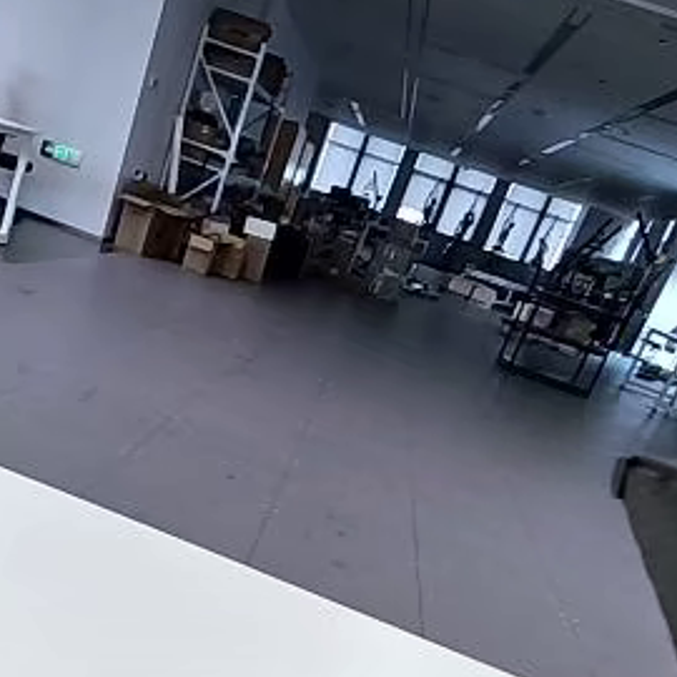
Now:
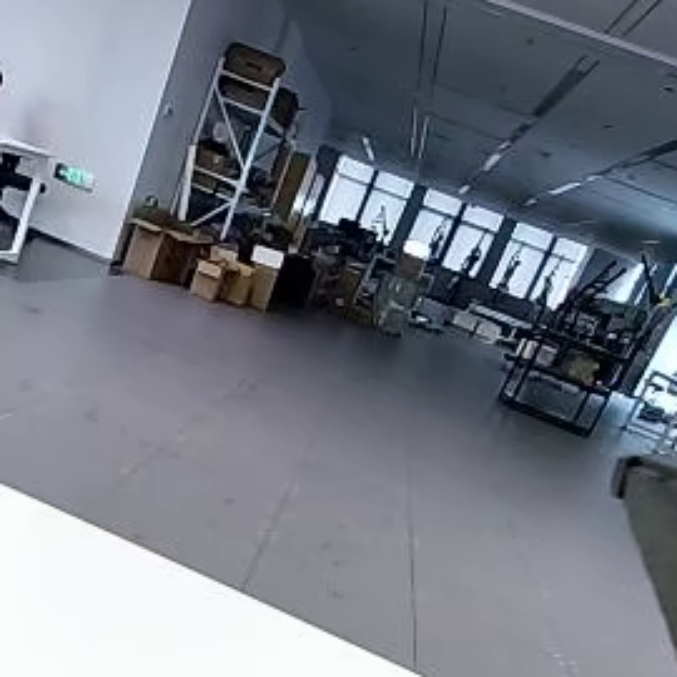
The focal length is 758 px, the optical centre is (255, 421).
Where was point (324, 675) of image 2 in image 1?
[334, 647]
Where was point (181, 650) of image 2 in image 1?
[187, 627]
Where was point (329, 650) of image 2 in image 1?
[338, 621]
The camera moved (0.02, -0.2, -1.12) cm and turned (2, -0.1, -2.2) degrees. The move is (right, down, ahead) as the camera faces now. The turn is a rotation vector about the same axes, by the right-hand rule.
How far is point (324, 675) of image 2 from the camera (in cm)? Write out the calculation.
In image 1: (334, 647)
Lens distortion: small
Corrected for the turn = (334, 647) rotated by (-2, 0.1, 2.2) degrees = (327, 679)
Disparity in y = 679 - 675 = 4 px, too small to triangulate
Depth by eye: about 39.7 cm
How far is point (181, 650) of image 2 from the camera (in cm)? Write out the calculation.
In image 1: (187, 627)
Lens distortion: small
Corrected for the turn = (187, 627) rotated by (-2, 0.1, 2.2) degrees = (179, 653)
Disparity in y = 653 - 650 = 3 px, too small to triangulate
Depth by eye: about 38.1 cm
